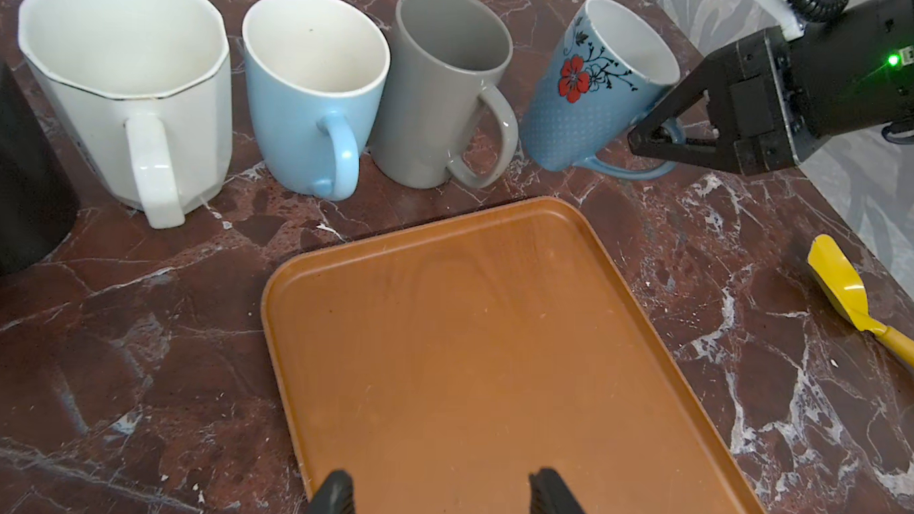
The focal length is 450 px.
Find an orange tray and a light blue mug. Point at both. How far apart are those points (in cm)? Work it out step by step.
Orange tray: at (470, 355), depth ≈ 30.5 cm
Light blue mug: at (318, 57), depth ≈ 30.3 cm
Gap in the image plane ≈ 21.3 cm
Depth gap = 30.5 - 30.3 = 0.2 cm
Total distance = √(gap in the image plane² + depth gap²) = √(21.3² + 0.2²) = 21.3 cm
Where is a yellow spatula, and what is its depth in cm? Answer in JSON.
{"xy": [836, 275], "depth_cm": 45.2}
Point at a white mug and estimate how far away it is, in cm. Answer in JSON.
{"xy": [121, 37], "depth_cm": 24.5}
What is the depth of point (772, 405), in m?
0.371
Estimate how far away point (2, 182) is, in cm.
20.9
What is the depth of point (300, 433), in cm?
24.9
